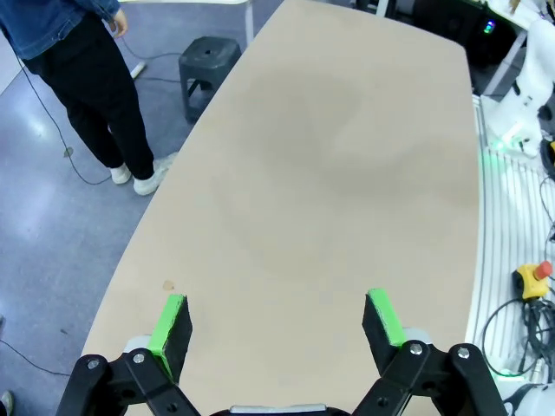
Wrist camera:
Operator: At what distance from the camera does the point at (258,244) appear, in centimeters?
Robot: about 50.6 cm
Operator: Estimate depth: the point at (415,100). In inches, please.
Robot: about 25.8 in
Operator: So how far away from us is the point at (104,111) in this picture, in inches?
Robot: about 41.6 in
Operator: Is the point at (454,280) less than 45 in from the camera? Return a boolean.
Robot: true
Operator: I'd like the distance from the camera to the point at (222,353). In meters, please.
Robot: about 0.431 m
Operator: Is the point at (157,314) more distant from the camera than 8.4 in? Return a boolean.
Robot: true
